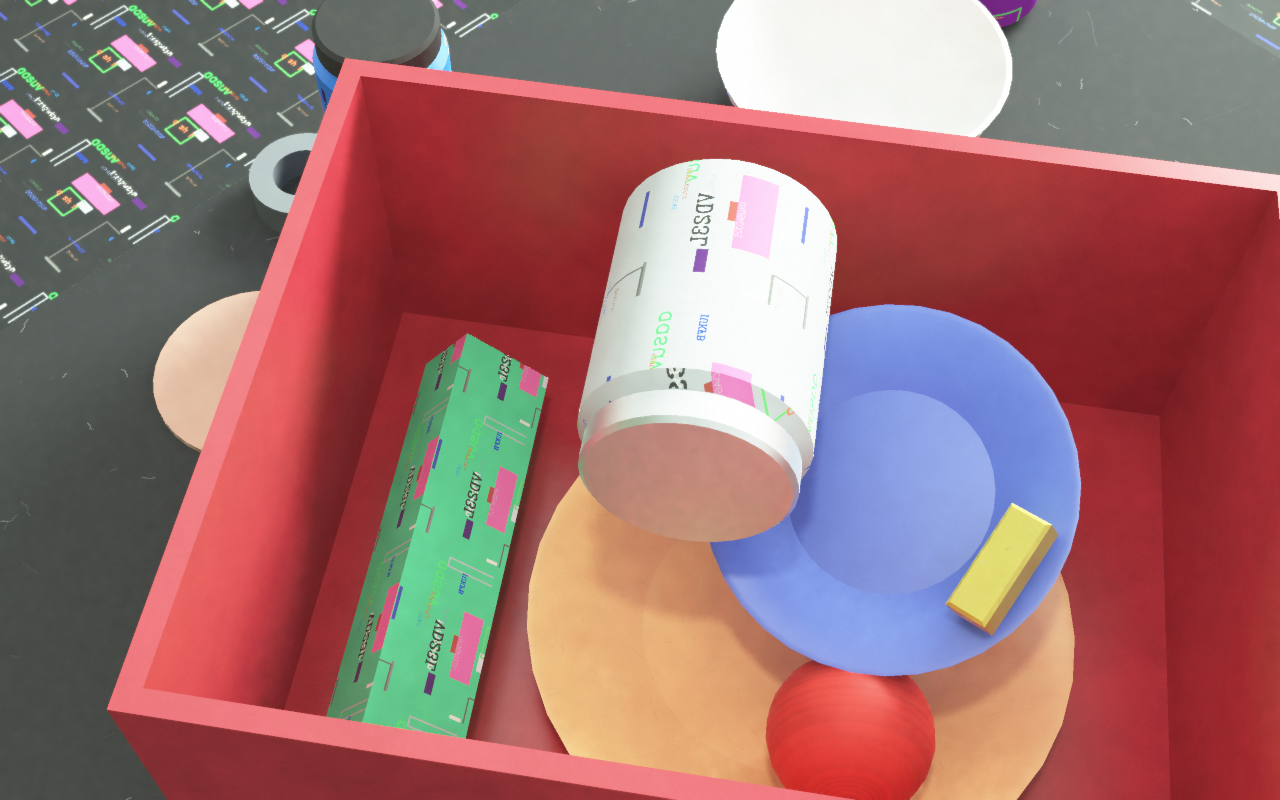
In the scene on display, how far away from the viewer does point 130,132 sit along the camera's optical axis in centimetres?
178.0

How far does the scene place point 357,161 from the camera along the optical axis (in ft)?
2.262

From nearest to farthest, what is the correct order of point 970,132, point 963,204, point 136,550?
point 963,204 → point 136,550 → point 970,132

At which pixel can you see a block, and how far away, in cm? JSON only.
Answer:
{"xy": [1002, 569], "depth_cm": 61.2}

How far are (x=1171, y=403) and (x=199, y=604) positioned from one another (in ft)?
1.523

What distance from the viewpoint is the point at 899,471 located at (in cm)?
65.7

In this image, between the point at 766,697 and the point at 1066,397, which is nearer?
the point at 766,697

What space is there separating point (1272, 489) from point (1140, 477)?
0.164 meters

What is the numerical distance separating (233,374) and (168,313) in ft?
0.807

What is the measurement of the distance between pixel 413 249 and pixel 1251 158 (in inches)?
18.42

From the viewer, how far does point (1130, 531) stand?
750 millimetres

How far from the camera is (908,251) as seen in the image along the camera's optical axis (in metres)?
0.714

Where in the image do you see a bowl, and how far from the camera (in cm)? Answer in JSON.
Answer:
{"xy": [868, 61], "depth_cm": 91.6}

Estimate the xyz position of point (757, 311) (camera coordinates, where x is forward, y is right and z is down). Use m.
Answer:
(0.580, 0.043, -0.032)

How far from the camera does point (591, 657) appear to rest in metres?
0.697

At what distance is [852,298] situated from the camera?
74.8 centimetres

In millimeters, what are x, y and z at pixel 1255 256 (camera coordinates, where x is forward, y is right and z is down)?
(665, 257, -60)

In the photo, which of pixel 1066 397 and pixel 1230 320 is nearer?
pixel 1230 320

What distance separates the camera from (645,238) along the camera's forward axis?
610 mm
